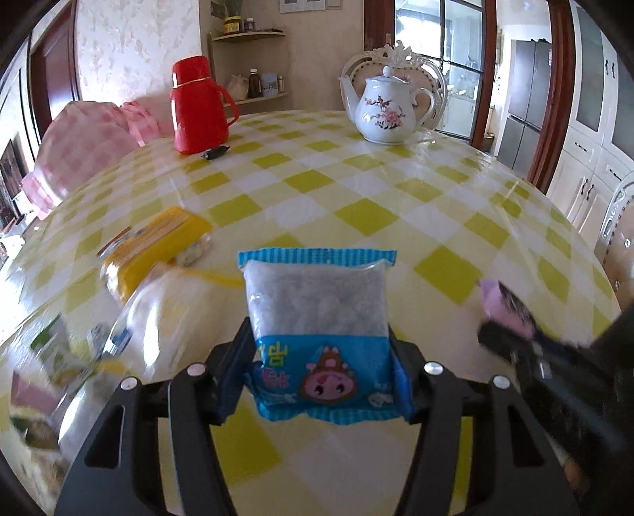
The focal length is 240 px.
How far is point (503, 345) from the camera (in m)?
0.10
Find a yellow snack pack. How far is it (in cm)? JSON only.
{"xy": [174, 235], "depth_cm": 19.2}
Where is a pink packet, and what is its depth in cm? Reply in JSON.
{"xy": [503, 307], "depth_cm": 13.1}
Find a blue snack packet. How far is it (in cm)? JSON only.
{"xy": [317, 305], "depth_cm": 9.6}
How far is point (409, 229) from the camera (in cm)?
24.6
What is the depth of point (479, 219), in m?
0.26
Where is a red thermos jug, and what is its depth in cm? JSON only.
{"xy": [201, 128], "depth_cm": 43.9}
